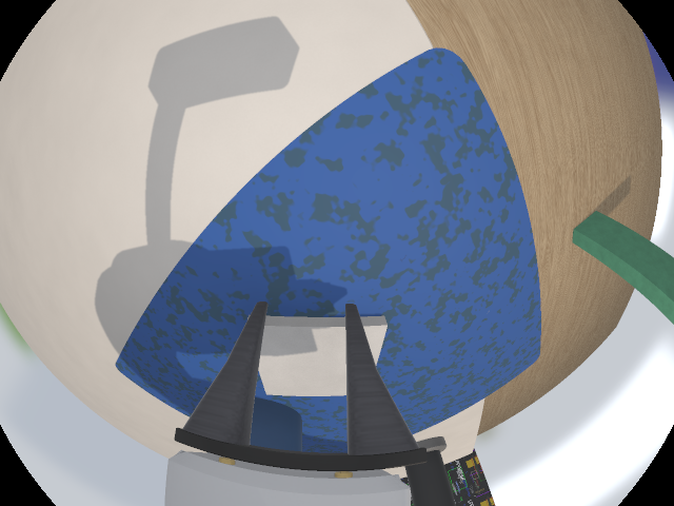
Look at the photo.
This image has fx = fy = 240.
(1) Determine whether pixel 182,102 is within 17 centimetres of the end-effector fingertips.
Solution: Yep.
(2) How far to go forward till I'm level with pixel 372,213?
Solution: ~2.2 centimetres.
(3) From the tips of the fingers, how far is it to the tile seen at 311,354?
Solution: ~3.8 centimetres.
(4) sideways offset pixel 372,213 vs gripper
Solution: Right: 3.0 centimetres.
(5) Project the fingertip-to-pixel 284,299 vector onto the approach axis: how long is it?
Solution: ~0.5 centimetres.
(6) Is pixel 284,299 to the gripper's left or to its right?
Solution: Left.
